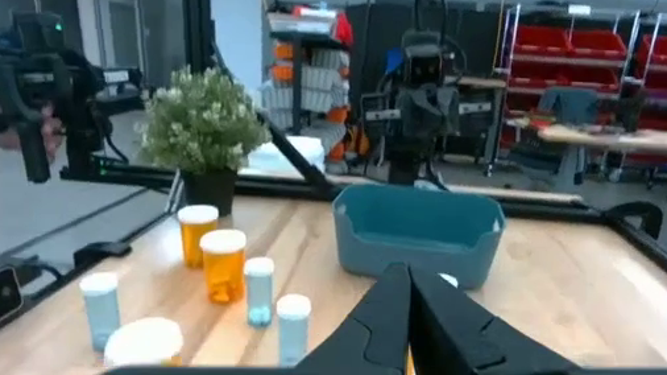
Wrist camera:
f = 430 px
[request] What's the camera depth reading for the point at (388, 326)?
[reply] 0.07 meters
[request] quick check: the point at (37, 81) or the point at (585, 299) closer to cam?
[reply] the point at (585, 299)
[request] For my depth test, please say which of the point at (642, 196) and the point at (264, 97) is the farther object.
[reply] the point at (642, 196)
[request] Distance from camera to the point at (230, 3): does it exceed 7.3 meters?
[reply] nope
